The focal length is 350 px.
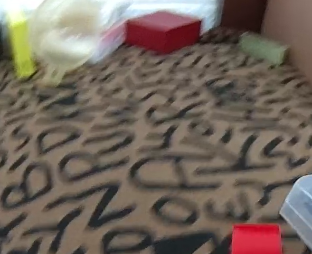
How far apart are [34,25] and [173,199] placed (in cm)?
25.3

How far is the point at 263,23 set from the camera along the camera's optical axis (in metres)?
0.503

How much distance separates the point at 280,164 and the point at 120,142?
133 mm

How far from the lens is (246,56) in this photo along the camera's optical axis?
446 mm

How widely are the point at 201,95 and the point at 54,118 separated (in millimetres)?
147

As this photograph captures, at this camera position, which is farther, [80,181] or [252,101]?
[252,101]

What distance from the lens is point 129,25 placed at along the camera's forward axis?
45.7 cm

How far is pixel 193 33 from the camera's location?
46.8 cm

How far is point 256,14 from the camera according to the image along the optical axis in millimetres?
507

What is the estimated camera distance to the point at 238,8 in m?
0.501

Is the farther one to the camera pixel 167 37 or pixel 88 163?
pixel 167 37

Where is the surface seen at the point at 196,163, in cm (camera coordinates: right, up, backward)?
(3.2, -2.8, -27.6)

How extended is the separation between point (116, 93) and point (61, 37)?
113mm

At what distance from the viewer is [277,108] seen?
0.346 m

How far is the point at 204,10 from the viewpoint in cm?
51.7

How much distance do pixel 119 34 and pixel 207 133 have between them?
21.8cm

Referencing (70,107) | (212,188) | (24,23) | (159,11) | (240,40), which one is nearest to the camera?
(212,188)

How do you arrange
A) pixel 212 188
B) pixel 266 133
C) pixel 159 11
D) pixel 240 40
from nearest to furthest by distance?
pixel 212 188 → pixel 266 133 → pixel 240 40 → pixel 159 11

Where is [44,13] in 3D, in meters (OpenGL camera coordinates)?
(-0.129, 0.127, -0.369)

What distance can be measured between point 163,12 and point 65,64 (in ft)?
0.581

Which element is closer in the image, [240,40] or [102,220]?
[102,220]

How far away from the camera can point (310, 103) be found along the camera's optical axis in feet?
1.162

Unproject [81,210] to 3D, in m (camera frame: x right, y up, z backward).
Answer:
(-0.053, -0.055, -0.236)
